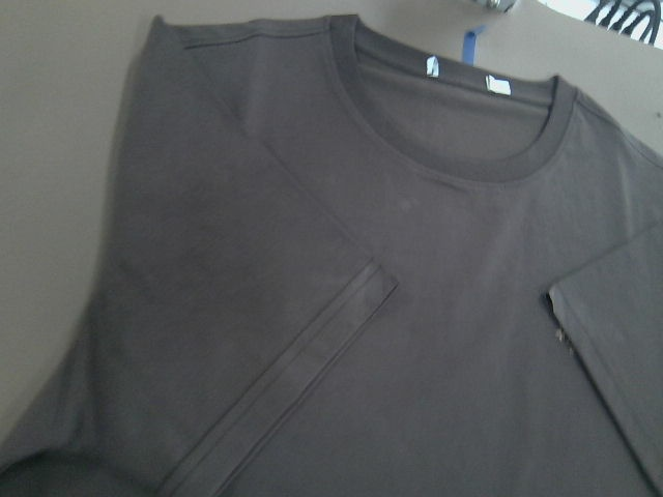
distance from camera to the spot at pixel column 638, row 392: 32 cm
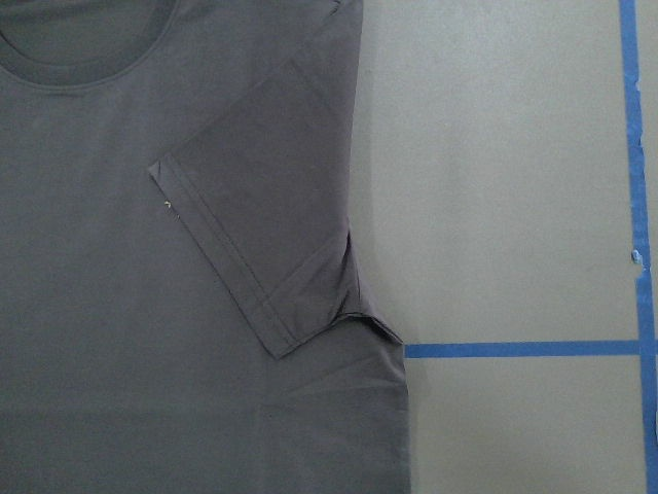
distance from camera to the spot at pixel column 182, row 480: 35 cm
